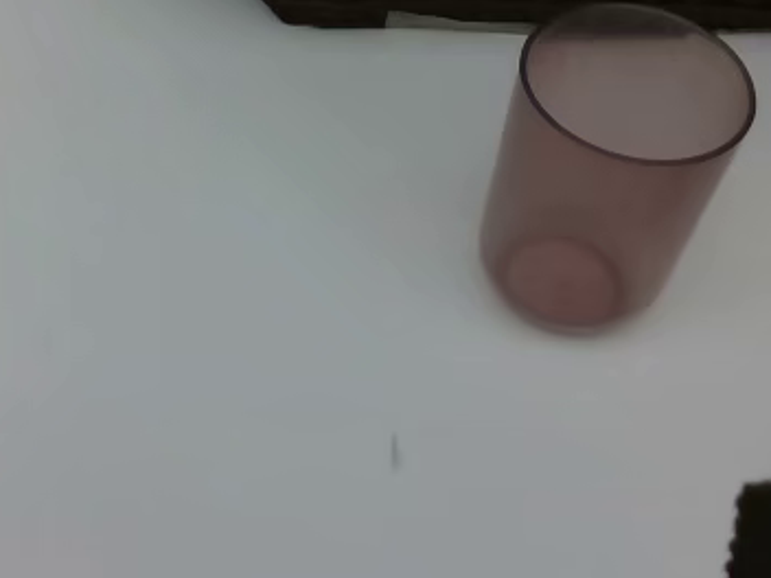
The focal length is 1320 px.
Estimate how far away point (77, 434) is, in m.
0.412
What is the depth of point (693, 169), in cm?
37.8
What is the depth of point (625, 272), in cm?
41.7
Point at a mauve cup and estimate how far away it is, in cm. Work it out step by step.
Location: (629, 119)
Edges: (515, 309), (675, 15)
Apparent span = √((675 − 515)² + (309 − 15)²) = 335 px
Real span ≈ 10.6 cm
Distance from the camera = focal length × real span ÷ apparent span = 1320 × 10.6 ÷ 335 = 41.8 cm
